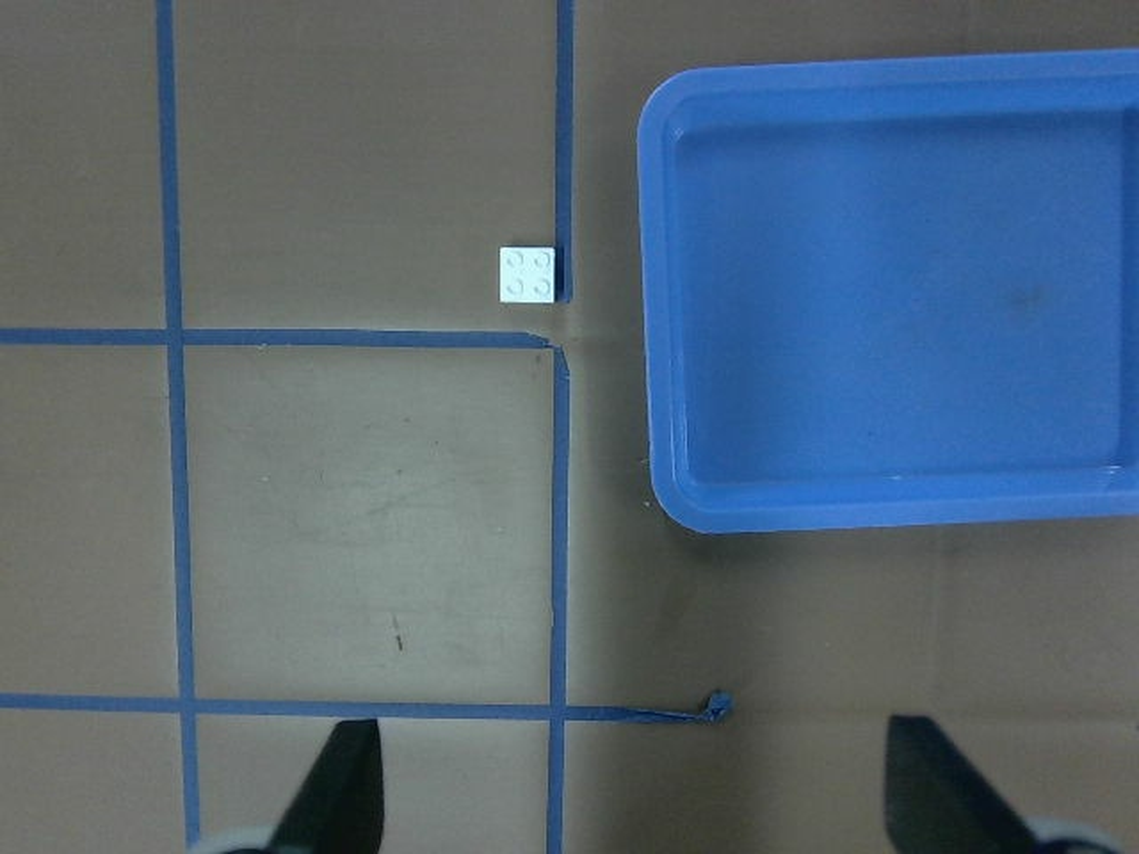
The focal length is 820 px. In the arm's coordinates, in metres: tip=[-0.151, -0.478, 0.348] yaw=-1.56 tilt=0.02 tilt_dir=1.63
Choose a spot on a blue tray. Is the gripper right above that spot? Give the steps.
Blue tray: pixel (892, 258)
Where the gripper would land: (604, 459)
Offset right in the image ≈ 0.175 m
Offset up in the image ≈ 0.123 m
Image right, in the arm's axes = (cos(yaw), sin(yaw)) = (cos(-1.56), sin(-1.56)) = (0.011, -1.000)
Image up, in the arm's axes = (-sin(yaw), cos(yaw)) = (1.000, 0.011)
Move = offset right × image right + offset up × image up = 0.175 × (0.011, -1.000) + 0.123 × (1.000, 0.011) = (0.125, -0.174) m
New position = tip + move = (-0.151, -0.478) + (0.125, -0.174) = (-0.026, -0.652) m
Length of the move = √(0.125² + (-0.174)²) = 0.214 m
Lined up (within 0.02 m)? 0.214 ≥ 0.02, so no
